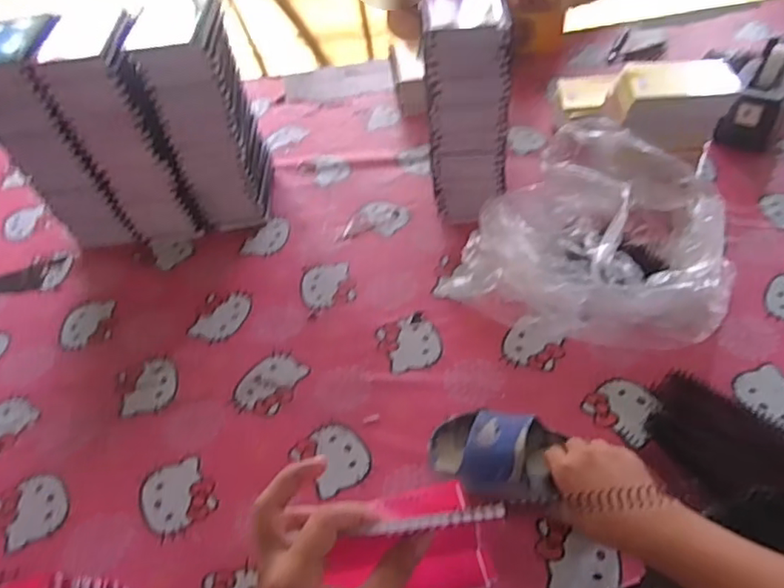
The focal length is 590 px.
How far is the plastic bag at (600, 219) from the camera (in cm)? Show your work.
Edges: (434, 292), (732, 290)
Real size ~ 37.1 cm
Size in pixels = sqrt((732 - 434)**2 + (292 - 290)**2) = 298 px
Distance from the camera = focal length * real size / size in pixels = 590 * 37.1 / 298 = 73.5 cm
